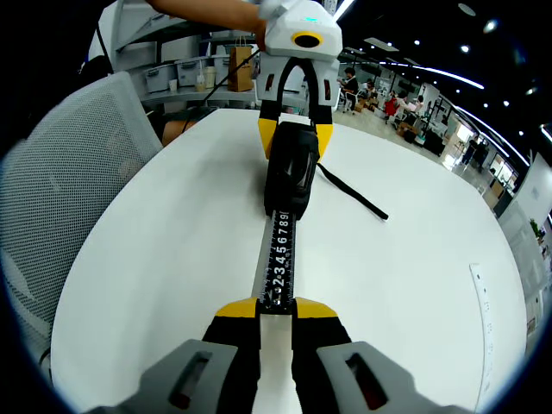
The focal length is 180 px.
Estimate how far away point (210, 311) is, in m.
0.123
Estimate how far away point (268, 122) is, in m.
0.187
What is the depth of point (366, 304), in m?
0.141
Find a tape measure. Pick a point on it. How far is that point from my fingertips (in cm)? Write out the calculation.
Where the fingertips would meet: at (285, 295), depth ≈ 12.5 cm
Tape measure: at (277, 293), depth ≈ 12.3 cm
Forward = object depth - fingertip depth = 12.3 - 12.5 = -0.2 cm
Right of the fingertips ≈ -0.6 cm
Down from the fingertips ≈ -0.3 cm
Distance = sqrt(forward^2 + right^2 + down^2) = sqrt((-0.2)^2 + (-0.6)^2 + (-0.3)^2) = 0.7 cm
